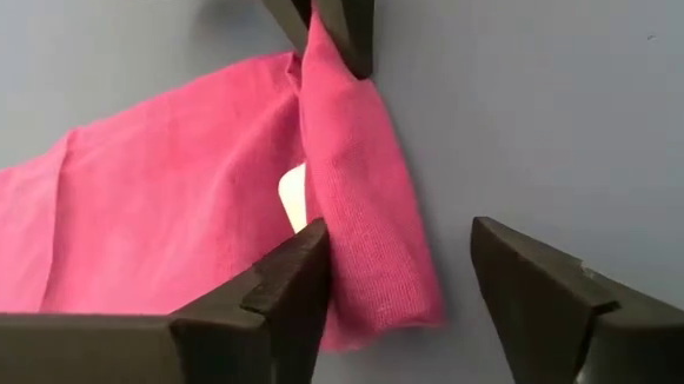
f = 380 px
Would a straight-line move of 3 centimetres from the gripper's fingertips be too short to reach the small white tag @ [292, 179]?
Answer: Yep.
which direction does the small white tag @ [292, 179] need to be dragged to reach the pink cloth @ [138, 214], right or left?
Answer: left
Suppose the gripper extends 8 centimetres forward. Do the fingertips end up short of the point level with the pink cloth @ [138, 214]?
Answer: Nope.
